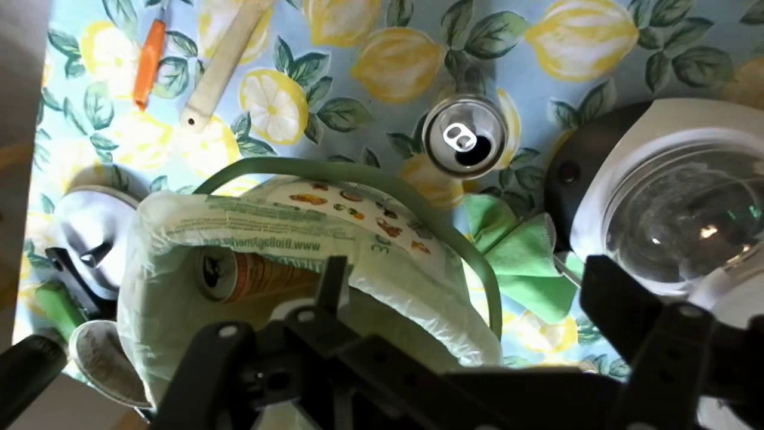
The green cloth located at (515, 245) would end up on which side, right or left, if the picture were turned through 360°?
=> right
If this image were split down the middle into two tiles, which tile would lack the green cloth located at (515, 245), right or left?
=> left
